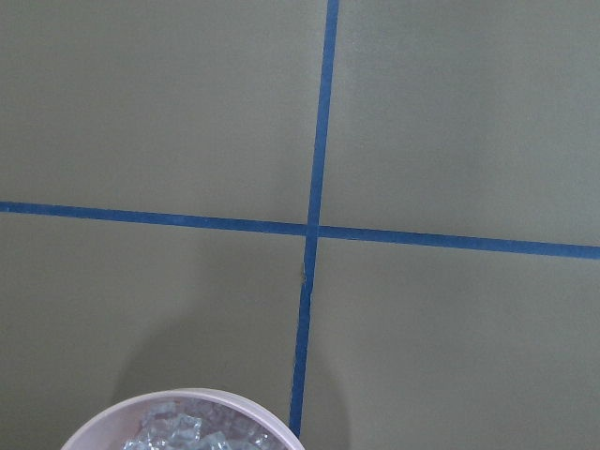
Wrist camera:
need distance the point at column 418, row 138 to the point at column 25, row 333
(Unit: inches) No need to be exact.
Answer:
16
How far does the camera sit from the point at column 261, row 103, in inches? No need to be exact.
Answer:
15
Straight-line distance, the point at column 191, row 90 to the point at column 182, row 292, in inches? No need to be exact.
Answer:
7
How far away from the viewer does the point at column 418, row 138 sit, in inches? No need to be exact.
Answer:
15
